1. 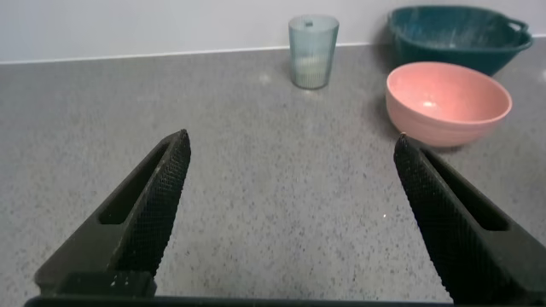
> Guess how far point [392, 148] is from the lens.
38.7 cm
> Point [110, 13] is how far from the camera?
60.2 cm
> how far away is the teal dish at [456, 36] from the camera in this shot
56.6 cm
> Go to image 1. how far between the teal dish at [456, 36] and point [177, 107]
58.2 cm
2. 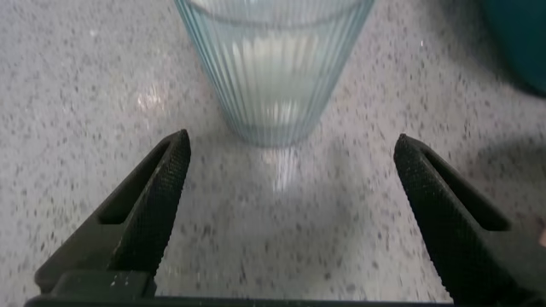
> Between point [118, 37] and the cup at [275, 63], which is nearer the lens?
the cup at [275, 63]
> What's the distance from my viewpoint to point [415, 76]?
20.7 cm
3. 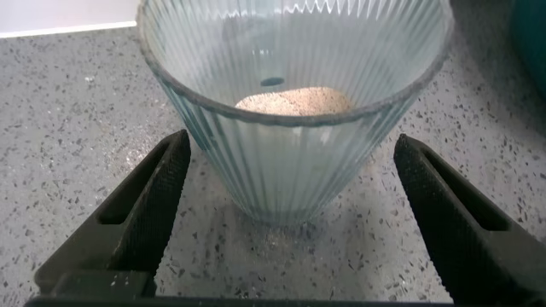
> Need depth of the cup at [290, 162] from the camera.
7.2 cm
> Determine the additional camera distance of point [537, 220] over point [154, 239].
6.3 cm
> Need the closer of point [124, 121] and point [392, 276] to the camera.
point [392, 276]
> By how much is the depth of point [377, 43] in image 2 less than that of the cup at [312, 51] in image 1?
23.2 cm
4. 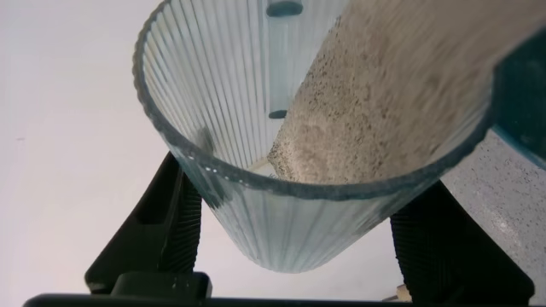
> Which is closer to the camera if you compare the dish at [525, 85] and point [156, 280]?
point [156, 280]
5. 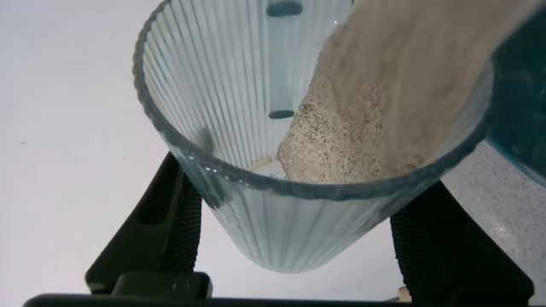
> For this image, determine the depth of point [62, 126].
29.5 cm
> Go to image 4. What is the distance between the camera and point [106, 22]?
24.2 cm
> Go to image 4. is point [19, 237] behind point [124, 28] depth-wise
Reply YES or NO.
YES
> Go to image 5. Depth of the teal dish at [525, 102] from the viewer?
13.5 cm
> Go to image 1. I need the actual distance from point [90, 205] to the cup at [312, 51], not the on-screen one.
39.3 cm
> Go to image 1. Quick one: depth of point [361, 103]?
46.9 cm
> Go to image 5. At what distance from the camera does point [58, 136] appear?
30.1 cm
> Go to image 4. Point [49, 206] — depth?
35.8 cm
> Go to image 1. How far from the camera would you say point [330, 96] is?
48.9 cm
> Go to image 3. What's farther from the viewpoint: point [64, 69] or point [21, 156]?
point [64, 69]
